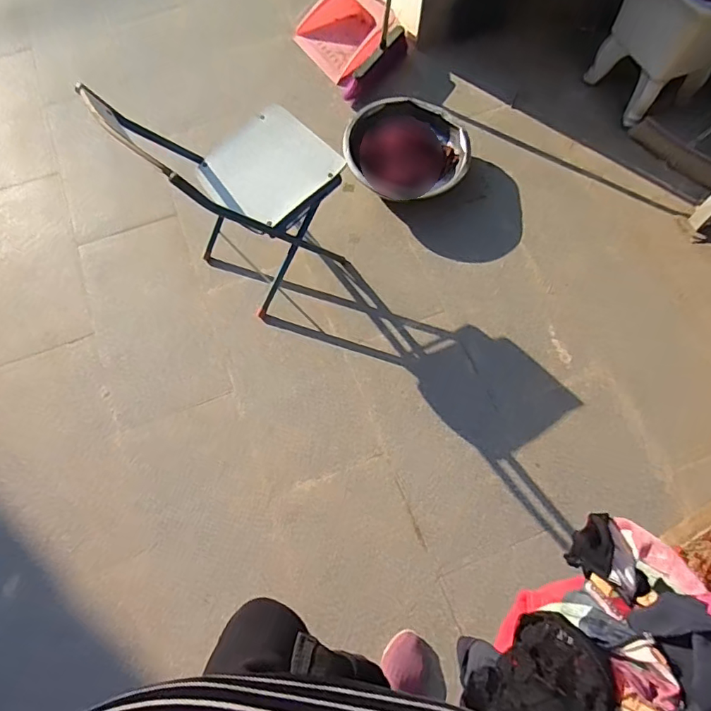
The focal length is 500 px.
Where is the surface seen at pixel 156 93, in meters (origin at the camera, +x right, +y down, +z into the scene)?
(-0.677, -0.891, 1.713)

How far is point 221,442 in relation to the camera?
126.0 cm

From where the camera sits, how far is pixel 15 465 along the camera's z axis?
1.27 m

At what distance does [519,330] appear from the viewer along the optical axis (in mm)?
1376

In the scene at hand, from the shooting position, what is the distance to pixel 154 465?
1.26m

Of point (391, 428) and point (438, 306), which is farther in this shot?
point (438, 306)

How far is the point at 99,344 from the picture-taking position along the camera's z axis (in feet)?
4.48

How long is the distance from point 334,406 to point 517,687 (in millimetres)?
941

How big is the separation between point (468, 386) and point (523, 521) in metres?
0.35

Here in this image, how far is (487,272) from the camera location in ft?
4.76

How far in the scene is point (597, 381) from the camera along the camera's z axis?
132.1 centimetres

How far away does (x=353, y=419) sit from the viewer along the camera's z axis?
1.28 meters

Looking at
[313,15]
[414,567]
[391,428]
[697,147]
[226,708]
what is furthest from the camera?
[313,15]

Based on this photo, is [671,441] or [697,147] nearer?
[671,441]

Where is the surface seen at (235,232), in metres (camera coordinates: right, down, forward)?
(-0.327, -0.336, 1.377)

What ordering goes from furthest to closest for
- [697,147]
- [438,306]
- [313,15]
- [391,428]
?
[313,15]
[697,147]
[438,306]
[391,428]

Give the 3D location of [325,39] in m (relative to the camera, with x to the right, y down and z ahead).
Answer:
(-0.104, -1.101, 1.754)

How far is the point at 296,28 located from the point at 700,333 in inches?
64.36

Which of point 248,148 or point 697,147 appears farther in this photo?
point 697,147

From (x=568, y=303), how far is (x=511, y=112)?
2.257 ft

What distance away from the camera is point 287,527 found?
1183 millimetres

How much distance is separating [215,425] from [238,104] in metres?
1.11

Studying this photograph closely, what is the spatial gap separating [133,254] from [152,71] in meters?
0.72
